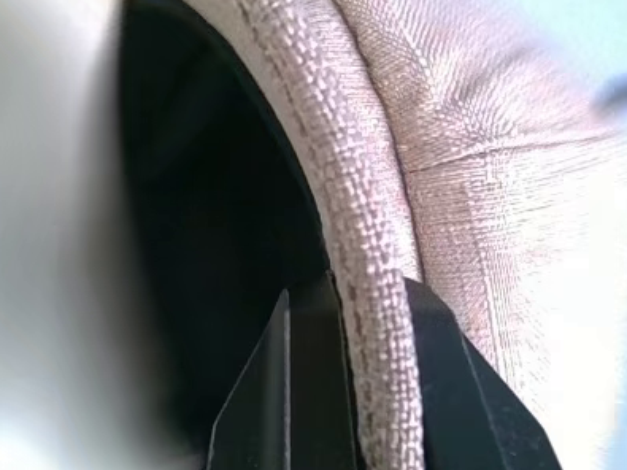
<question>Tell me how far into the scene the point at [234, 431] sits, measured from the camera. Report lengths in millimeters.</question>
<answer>Approximately 64mm</answer>
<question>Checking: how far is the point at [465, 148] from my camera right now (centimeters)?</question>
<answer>Approximately 10.8cm</answer>
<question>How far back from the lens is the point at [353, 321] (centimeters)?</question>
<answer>Approximately 6.9cm</answer>
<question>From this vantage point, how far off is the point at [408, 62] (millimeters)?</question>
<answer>Approximately 110mm</answer>
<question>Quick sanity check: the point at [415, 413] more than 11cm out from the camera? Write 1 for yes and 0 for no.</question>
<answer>0</answer>
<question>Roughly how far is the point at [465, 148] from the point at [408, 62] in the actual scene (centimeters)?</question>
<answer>Approximately 1.8cm</answer>
